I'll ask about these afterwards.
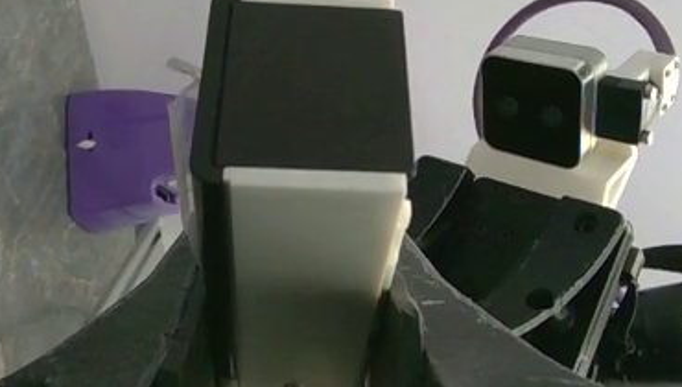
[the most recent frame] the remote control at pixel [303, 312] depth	105 mm.
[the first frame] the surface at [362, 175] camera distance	84 mm.
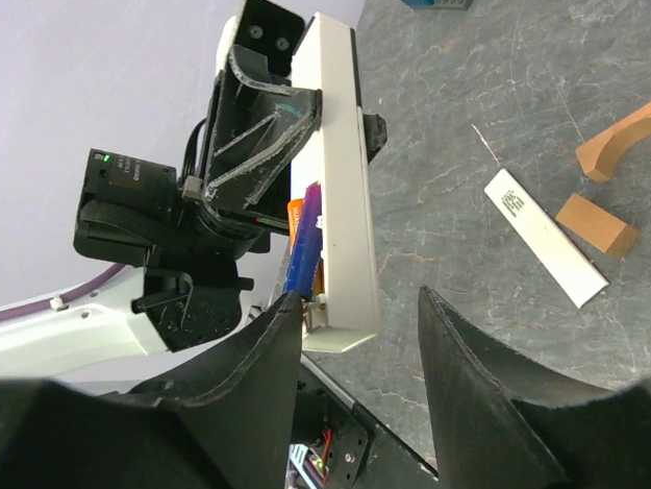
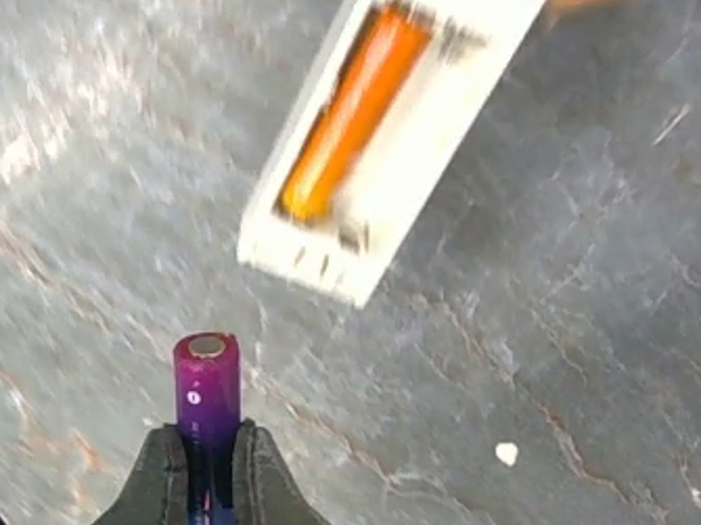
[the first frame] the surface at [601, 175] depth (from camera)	295 mm.
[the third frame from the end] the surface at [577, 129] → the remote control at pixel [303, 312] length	208 mm.
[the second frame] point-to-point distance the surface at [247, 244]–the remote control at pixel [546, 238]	241 mm.
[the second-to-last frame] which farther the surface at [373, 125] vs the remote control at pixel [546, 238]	The remote control at pixel [546, 238].
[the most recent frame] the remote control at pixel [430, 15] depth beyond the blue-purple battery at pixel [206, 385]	33 mm.
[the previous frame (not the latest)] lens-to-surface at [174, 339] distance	352 mm.
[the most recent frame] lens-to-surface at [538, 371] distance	272 mm.
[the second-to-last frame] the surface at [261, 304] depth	828 mm.
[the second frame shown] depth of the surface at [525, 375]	74 mm.
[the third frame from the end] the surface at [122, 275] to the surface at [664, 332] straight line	512 mm.
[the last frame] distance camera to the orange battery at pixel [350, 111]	170 mm.
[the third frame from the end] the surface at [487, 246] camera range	282 mm.
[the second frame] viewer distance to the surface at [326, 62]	198 mm.
